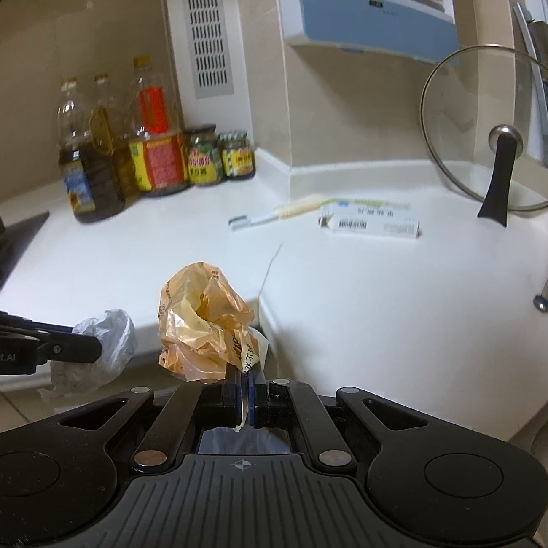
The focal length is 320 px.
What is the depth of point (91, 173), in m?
0.493
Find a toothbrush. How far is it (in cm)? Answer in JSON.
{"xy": [296, 208], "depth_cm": 46.8}
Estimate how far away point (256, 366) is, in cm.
13.2
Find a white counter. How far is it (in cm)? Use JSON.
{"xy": [159, 261], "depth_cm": 39.9}
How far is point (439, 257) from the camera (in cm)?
34.3
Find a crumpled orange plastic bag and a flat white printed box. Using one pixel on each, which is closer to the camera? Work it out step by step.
Crumpled orange plastic bag: pixel (203, 326), depth ~ 13.7 cm
Flat white printed box: pixel (374, 221), depth ~ 39.0 cm
Compare the depths: 13.7 < 39.0
Closer to the camera: crumpled orange plastic bag
